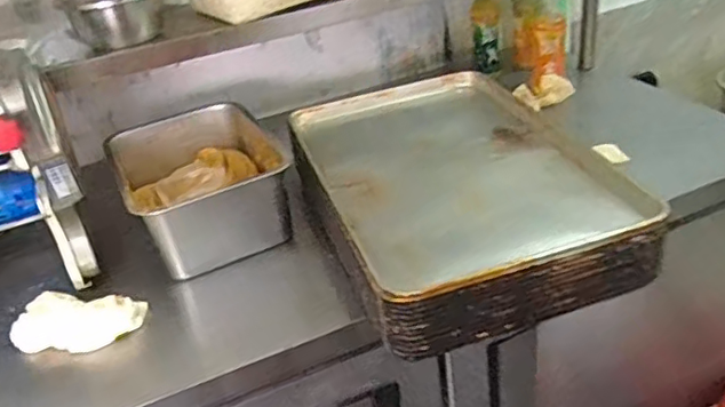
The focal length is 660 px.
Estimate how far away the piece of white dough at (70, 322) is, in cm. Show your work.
Edges: (12, 323), (143, 323)
True size ≈ 19.1 cm
Apparent size = 143 - 12 = 131 px
Distance = focal length · true size / apparent size = 660 · 19.1 / 131 = 96.2 cm
